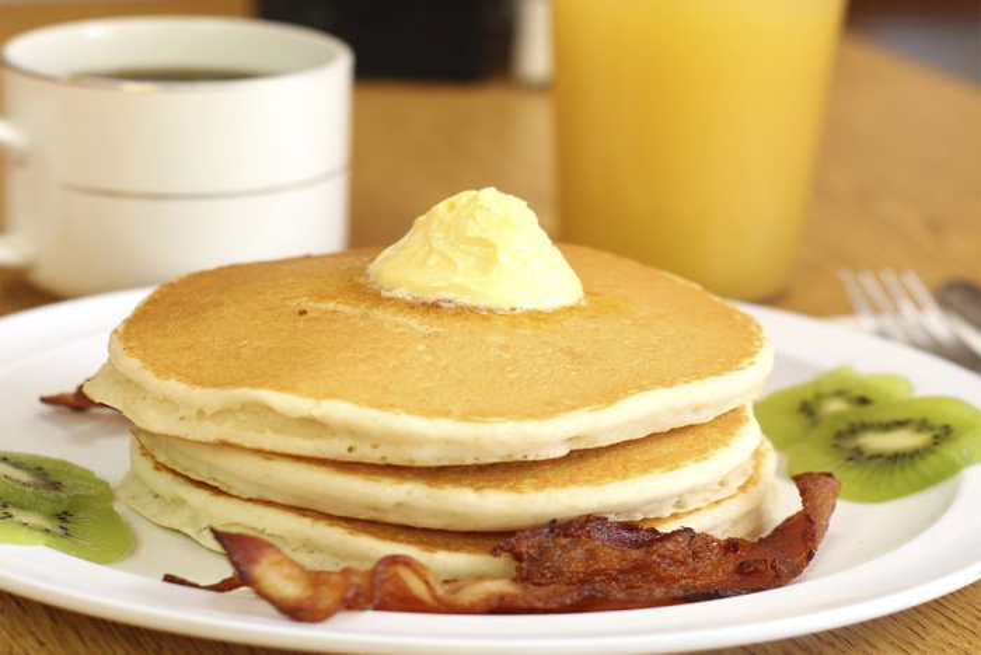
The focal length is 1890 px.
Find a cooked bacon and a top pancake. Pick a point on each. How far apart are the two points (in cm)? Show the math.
Cooked bacon: at (547, 568), depth ≈ 30.3 cm
Top pancake: at (428, 363), depth ≈ 32.3 cm
Offset in the image plane ≈ 3.8 cm
Depth offset = 32.3 − 30.3 = 2.0 cm
Distance = √(offset in the image plane² + depth offset²) = √(3.8² + 2.0²) = 4.3 cm
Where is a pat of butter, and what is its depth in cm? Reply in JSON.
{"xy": [478, 258], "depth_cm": 34.9}
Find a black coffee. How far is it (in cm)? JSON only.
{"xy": [170, 75], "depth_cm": 49.7}
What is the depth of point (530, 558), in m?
0.304
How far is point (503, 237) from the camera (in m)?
0.351
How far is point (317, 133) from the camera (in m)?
0.468
